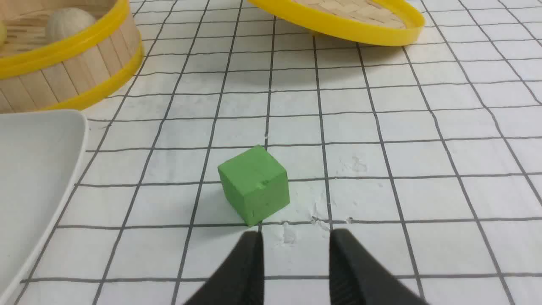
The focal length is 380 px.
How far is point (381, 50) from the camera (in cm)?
43.1
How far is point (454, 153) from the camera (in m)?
0.305
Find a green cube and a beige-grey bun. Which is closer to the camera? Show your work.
Green cube: pixel (254, 184), depth ≈ 24.7 cm
Beige-grey bun: pixel (70, 23), depth ≈ 39.0 cm
Comparison: 24.7 < 39.0
Answer: green cube
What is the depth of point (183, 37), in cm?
48.8
